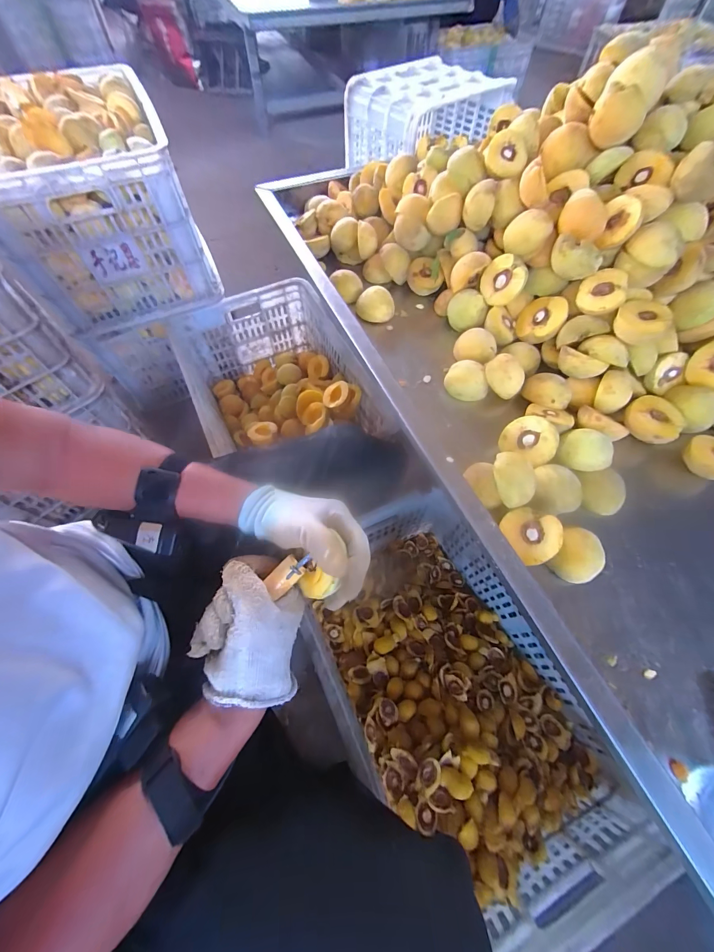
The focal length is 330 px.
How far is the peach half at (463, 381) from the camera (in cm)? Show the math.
Endpoints: (443, 384), (487, 384)
Real size ~ 6.8 cm
Size in pixels = 487 - 443 = 44 px
Distance from the camera = focal length * real size / size in pixels = 330 * 6.8 / 44 = 51.0 cm
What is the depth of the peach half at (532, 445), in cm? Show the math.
Endpoints: (504, 428), (556, 453)
Real size ~ 7.7 cm
Size in pixels = sqrt((556 - 504)**2 + (453 - 428)**2) = 58 px
Distance from the camera = focal length * real size / size in pixels = 330 * 7.7 / 58 = 43.8 cm
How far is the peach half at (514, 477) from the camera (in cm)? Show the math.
Endpoints: (512, 451), (512, 509)
Real size ~ 6.7 cm
Size in pixels = 509 - 451 = 58 px
Distance from the camera = focal length * real size / size in pixels = 330 * 6.7 / 58 = 38.1 cm
